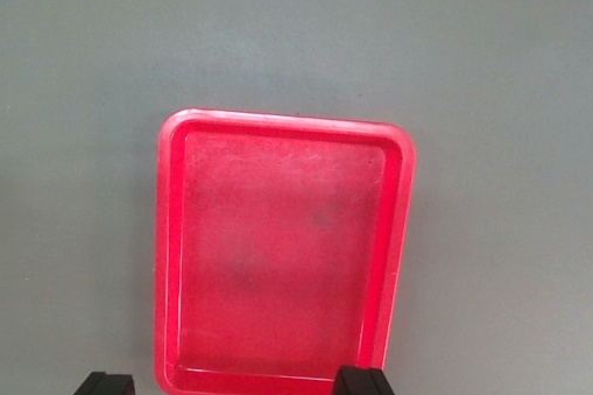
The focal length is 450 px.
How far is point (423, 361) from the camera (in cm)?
54.8
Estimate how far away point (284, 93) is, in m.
0.476
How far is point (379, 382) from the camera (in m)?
0.165
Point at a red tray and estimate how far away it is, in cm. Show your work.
Pixel: (281, 210)
Opposite edges: (157, 251), (397, 270)
Apparent size = √((397 - 157)² + (270 - 251)²) = 241 px
Actual size ≈ 26.3 cm
Distance = focal length × actual size / apparent size = 450 × 26.3 / 241 = 49.1 cm
